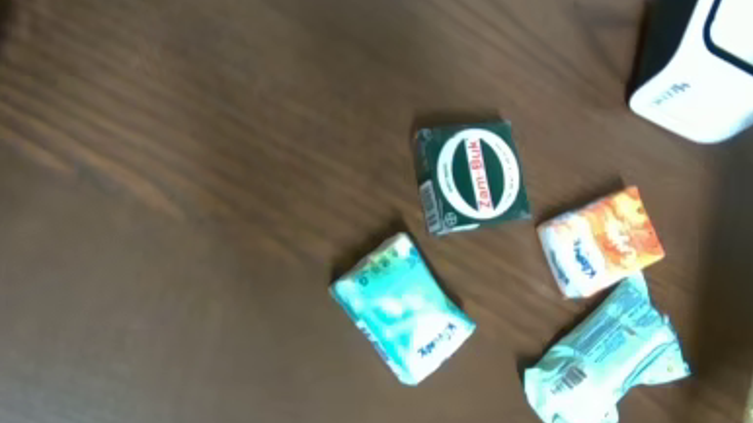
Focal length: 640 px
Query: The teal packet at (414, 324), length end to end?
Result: ~7.4 cm
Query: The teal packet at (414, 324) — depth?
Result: ~36.0 cm
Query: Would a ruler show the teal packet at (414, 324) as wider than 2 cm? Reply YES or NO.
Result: YES
